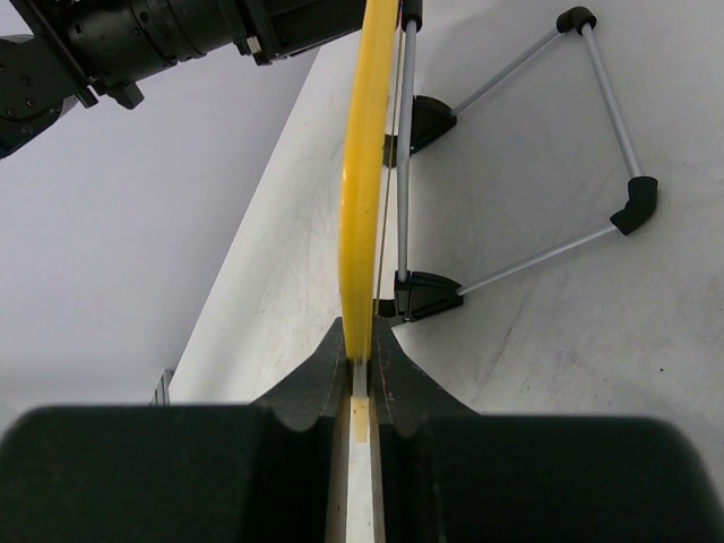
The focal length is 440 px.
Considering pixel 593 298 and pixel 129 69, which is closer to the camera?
pixel 593 298

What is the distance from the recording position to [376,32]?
0.082m

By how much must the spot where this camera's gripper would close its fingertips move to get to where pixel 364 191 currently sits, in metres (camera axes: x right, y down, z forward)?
(0.002, -0.032, -0.075)

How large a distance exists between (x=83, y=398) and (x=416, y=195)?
2.410ft

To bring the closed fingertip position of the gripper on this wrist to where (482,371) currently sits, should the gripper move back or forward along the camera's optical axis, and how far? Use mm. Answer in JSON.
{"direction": "forward", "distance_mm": 84}

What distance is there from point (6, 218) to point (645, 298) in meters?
0.794

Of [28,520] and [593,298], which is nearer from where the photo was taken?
[28,520]

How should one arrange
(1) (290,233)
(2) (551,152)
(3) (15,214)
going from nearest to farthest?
(2) (551,152), (1) (290,233), (3) (15,214)

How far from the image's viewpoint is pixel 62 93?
28.4cm

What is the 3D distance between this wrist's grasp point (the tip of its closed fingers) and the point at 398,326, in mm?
156

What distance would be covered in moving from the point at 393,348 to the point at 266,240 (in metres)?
0.505

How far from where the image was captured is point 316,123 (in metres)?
0.599

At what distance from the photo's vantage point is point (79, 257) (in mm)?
697

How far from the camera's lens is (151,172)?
27.74 inches

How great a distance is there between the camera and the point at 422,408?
79mm

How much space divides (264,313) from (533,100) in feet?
1.184

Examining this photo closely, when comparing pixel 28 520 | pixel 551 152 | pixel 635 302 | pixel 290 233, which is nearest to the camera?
pixel 28 520

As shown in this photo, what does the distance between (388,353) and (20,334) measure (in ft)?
2.633

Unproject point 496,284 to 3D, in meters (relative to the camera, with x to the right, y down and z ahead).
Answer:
(0.074, 0.004, 0.246)

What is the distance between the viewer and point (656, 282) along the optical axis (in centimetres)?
17.8

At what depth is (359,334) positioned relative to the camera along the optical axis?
10.0cm

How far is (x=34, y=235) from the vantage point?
66.2 cm

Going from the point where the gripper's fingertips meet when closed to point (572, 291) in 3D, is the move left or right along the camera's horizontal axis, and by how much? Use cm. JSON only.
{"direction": "right", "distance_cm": 10.0}

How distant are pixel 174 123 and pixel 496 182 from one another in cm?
60.1

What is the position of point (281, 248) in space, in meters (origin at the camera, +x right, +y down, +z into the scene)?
(-0.101, -0.036, 0.541)

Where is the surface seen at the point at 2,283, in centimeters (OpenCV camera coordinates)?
(-54.6, 0.9, 66.2)

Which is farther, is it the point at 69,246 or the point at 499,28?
the point at 69,246
